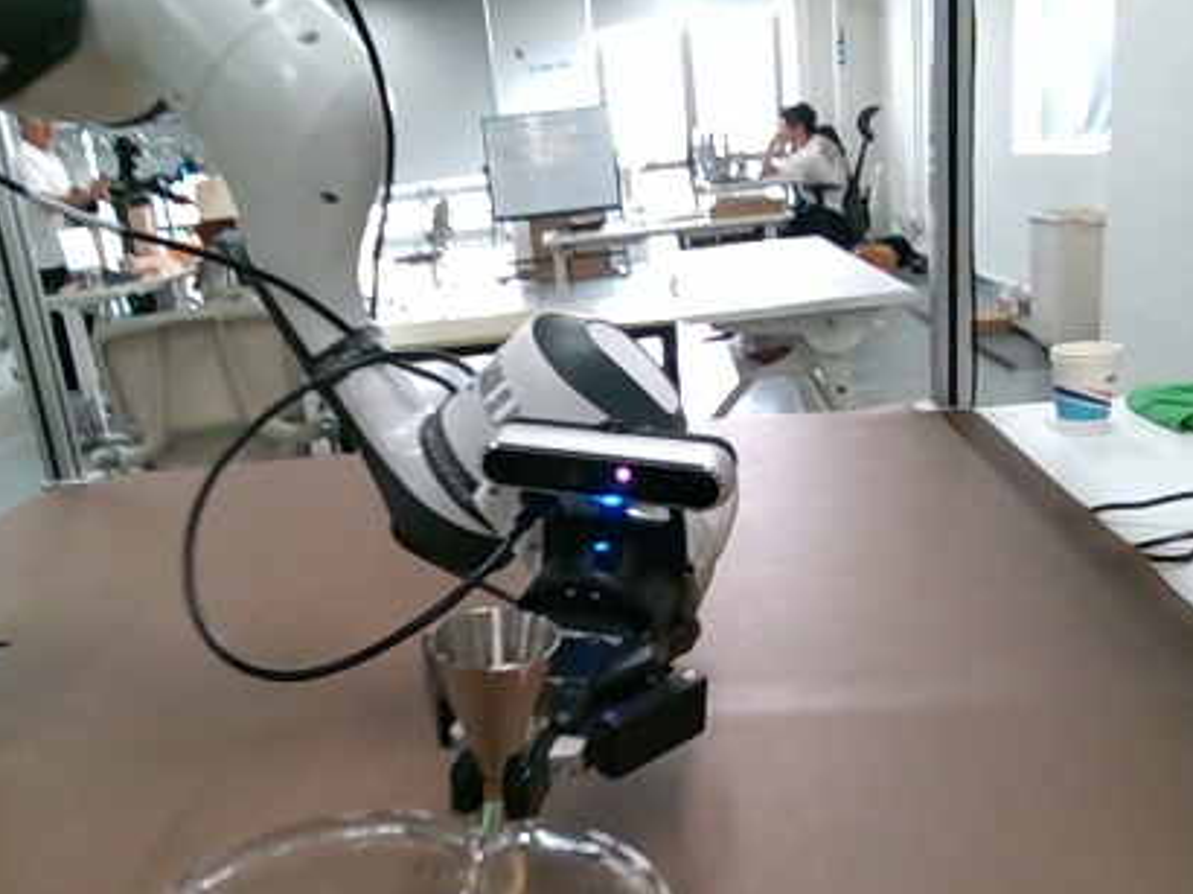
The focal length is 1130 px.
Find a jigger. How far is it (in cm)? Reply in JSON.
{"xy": [487, 653], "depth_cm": 45.5}
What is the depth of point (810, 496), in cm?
109.6
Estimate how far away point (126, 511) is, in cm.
133.9
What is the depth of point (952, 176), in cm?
125.6
